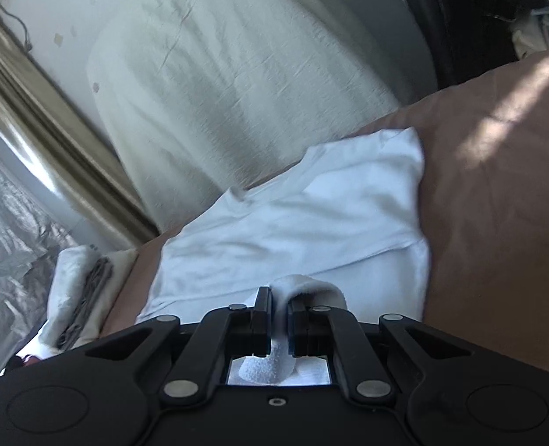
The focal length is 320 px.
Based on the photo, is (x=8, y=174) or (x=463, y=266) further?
(x=8, y=174)

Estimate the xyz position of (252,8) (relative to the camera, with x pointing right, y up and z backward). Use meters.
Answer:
(-0.047, 0.441, -0.563)

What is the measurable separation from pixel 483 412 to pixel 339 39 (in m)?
0.672

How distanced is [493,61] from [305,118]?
464mm

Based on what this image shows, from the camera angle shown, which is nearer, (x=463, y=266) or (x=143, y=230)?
(x=463, y=266)

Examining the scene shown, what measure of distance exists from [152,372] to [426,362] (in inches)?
2.50

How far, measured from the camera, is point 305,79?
2.043 ft

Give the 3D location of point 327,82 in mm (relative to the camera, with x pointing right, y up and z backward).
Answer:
(107, 285, -611)

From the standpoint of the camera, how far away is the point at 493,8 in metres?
0.480

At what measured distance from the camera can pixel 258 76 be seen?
646 mm

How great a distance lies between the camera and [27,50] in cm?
98.3

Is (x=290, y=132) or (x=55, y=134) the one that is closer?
(x=290, y=132)

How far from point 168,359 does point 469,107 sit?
1.342 ft

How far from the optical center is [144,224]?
52.05 inches

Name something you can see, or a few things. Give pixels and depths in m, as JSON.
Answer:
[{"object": "brown bed cover", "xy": [522, 201], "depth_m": 0.206}]

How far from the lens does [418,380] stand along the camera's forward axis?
61 millimetres

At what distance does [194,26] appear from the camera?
0.612 meters

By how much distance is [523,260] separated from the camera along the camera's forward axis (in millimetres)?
177
